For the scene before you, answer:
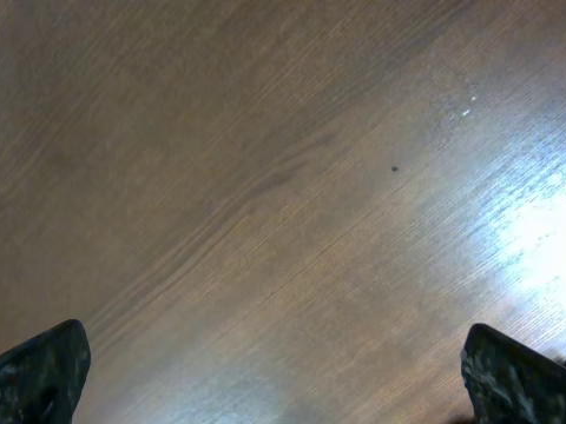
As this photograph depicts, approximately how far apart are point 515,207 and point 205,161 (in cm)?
28.2

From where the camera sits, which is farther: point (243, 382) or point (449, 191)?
point (243, 382)

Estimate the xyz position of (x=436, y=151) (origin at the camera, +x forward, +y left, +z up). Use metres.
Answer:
(0.336, -0.134, 0.053)

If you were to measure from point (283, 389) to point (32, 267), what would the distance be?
28.6 cm

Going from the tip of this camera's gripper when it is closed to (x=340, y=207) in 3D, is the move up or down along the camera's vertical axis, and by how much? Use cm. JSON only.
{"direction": "up", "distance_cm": 3.8}

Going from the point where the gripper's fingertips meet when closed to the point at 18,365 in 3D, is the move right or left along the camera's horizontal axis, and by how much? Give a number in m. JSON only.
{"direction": "left", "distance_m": 0.047}

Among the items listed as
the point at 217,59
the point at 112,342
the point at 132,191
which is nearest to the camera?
the point at 217,59

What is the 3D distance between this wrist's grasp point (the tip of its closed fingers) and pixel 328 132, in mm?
267

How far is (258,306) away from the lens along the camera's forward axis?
379 millimetres

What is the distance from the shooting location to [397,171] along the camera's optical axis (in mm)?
342

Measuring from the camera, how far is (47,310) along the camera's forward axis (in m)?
0.391

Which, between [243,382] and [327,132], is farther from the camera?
[243,382]

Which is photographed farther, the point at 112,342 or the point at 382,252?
the point at 112,342

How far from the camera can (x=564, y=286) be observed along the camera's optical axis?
360 mm

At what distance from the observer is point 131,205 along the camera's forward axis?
14.19 inches

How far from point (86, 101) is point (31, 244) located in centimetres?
15.5

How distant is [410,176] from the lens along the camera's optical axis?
34.2cm

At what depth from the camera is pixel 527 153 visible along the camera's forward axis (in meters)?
0.333

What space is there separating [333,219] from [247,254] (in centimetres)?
8.8

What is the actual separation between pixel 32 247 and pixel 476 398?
411 millimetres

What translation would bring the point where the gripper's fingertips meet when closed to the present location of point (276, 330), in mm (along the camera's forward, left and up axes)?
(289, 4, -84)

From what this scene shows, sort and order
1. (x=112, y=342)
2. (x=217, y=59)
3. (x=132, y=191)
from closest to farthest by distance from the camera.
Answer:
(x=217, y=59), (x=132, y=191), (x=112, y=342)

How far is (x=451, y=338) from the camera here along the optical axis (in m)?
0.378

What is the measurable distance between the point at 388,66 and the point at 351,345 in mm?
265

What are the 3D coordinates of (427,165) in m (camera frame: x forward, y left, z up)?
(0.340, -0.127, 0.041)

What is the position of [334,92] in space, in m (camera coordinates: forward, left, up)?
(0.329, -0.044, 0.103)

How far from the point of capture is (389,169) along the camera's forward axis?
0.342 metres
